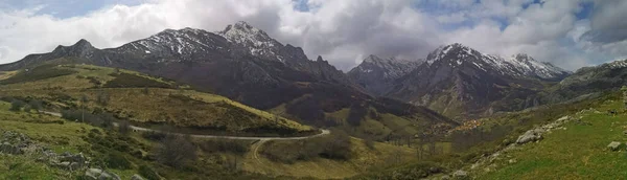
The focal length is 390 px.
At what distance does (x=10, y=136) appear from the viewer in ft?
130

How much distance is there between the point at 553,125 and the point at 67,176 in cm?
5164

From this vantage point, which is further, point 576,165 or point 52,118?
point 52,118

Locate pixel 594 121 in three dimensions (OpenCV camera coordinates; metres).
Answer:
(32.62, 3.71, 45.31)

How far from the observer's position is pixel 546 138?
4238 centimetres

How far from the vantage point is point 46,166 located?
2717 cm

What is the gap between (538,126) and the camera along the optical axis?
176ft

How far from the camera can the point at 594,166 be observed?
2873 centimetres

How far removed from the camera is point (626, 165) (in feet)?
88.1

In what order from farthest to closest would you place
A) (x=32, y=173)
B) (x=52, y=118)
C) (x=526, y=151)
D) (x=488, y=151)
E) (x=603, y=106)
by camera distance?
(x=52, y=118) → (x=603, y=106) → (x=488, y=151) → (x=526, y=151) → (x=32, y=173)

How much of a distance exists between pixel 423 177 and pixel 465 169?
212 inches

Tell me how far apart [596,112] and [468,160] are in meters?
19.0

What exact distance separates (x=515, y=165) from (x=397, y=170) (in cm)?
1668

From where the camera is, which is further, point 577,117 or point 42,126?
point 42,126

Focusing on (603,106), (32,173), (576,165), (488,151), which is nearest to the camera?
(32,173)

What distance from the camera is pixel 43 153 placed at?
32406 mm

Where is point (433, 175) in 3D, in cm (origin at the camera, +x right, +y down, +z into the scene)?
(1404, 999, 4572)

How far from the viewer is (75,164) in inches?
1168

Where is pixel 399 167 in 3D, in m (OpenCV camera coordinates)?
(11.23, 10.14, 50.78)

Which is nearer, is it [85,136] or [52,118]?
[85,136]

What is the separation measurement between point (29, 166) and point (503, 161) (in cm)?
3962

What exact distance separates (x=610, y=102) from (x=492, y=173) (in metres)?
37.0

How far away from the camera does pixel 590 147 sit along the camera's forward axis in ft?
113
